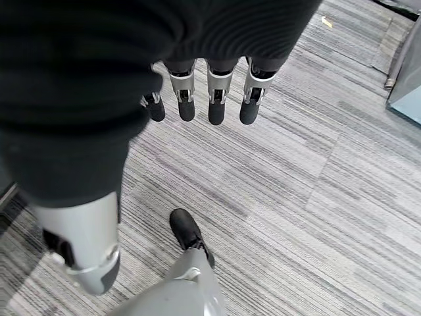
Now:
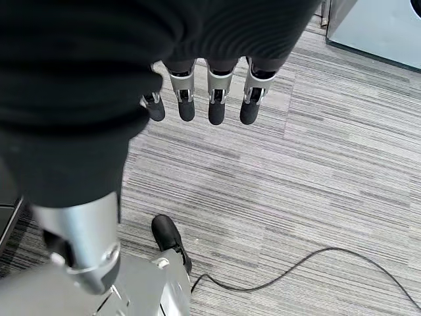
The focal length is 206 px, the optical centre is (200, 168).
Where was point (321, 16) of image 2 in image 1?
[387, 75]
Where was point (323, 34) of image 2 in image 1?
[385, 97]
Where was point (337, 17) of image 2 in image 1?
[407, 81]
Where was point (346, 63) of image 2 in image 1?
[404, 137]
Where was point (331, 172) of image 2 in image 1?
[352, 268]
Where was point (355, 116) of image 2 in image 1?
[400, 206]
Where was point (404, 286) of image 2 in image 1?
out of view
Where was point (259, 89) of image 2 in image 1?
on the gripper
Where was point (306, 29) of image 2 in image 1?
[366, 86]
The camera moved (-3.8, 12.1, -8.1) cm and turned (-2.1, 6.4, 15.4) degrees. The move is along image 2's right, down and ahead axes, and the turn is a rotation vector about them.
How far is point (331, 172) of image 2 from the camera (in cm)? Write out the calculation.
In image 1: (352, 268)
Lens distortion: small
With the camera's turn undone = (352, 268) rotated by (2.1, -6.4, -15.4) degrees = (335, 215)
Disparity in y = 215 - 172 = 43 px
Pixels from centre = 215 - 168 = 47 px
Depth = (focal length * move down - pixels from centre * move ahead) / disparity = (206 * 12.1 - 47 * (-8.1)) / 43 = (2492.6 - (-380.7)) / 43 = 2873.3 / 43 = 66.8 cm
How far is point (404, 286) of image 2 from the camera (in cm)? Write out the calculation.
In image 1: out of view, so can't triangulate
Depth ≈ 59.4 cm
